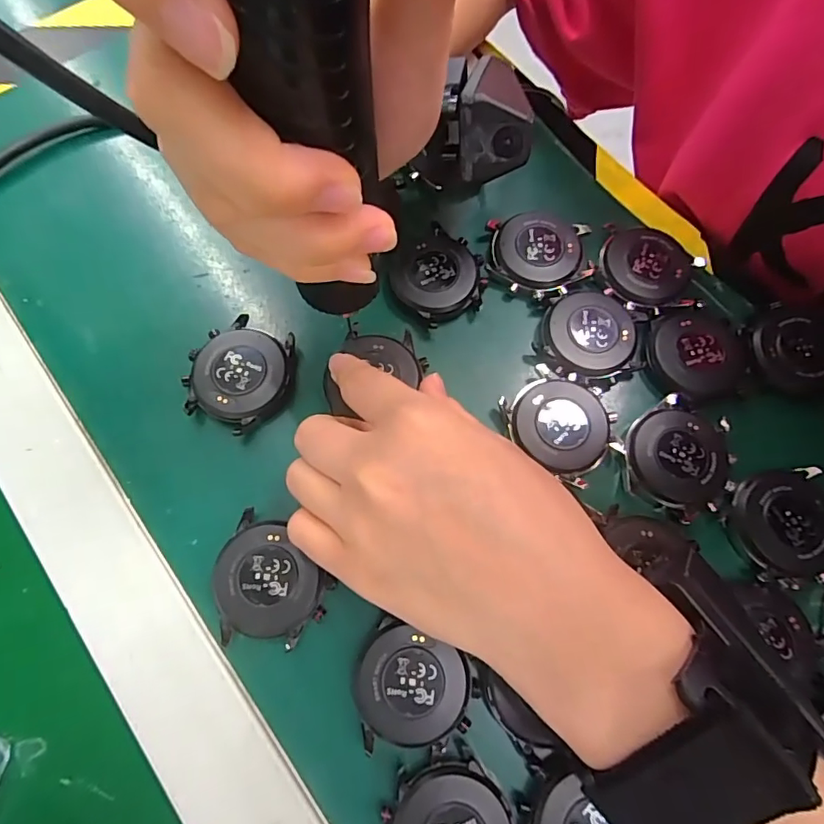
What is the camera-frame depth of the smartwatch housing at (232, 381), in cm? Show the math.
Edges: (248, 315), (208, 416)
True size across the line of sight ≈ 5.0 cm
Size in the image = √((248 - 208)² + (416 - 315)²) = 109 px
Focal length ≈ 510 px
Distance from the camera = focal length · true size / size in the image = 510 · 5.0 / 109 = 23.4 cm
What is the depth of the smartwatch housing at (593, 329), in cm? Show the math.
Edges: (538, 335), (637, 335)
True size across the line of sight ≈ 4.7 cm
Size in the image = 637 - 538 = 99 px
Distance from the camera = focal length · true size / size in the image = 510 · 4.7 / 99 = 24.2 cm
